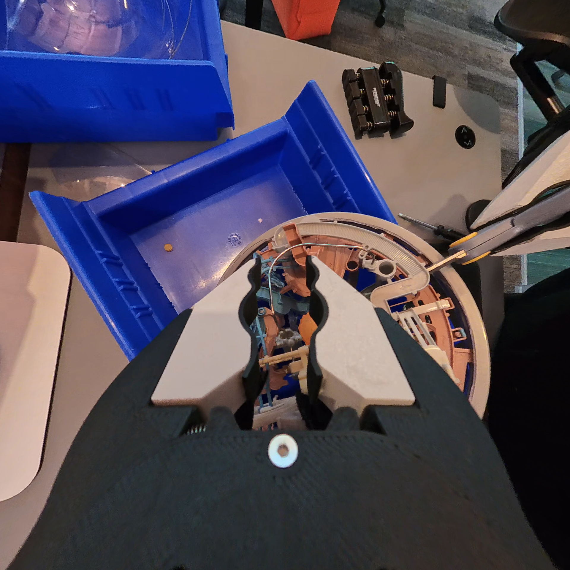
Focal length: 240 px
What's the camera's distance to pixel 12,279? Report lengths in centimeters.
22.1 centimeters
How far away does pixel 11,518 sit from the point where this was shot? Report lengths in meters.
0.210 meters
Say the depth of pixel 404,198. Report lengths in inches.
12.5 inches
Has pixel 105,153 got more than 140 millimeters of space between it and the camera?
yes
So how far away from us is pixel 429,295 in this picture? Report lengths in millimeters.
164 millimeters
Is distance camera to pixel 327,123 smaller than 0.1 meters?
no
